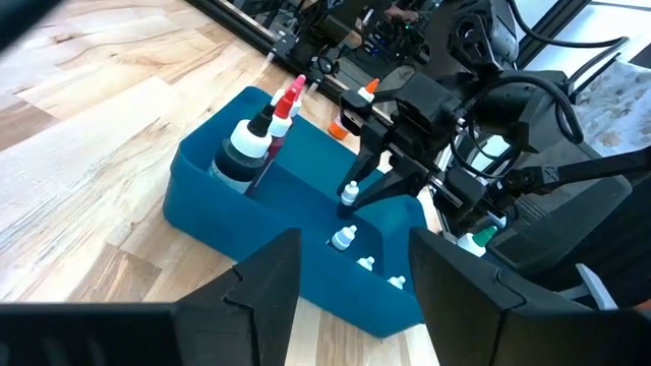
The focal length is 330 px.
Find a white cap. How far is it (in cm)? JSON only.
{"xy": [251, 145], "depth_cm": 23.6}
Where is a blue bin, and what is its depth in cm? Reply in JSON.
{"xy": [234, 222], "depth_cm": 24.8}
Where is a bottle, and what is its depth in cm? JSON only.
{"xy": [342, 238], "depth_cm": 31.7}
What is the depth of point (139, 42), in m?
0.433
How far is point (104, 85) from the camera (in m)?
0.330
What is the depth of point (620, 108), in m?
2.306
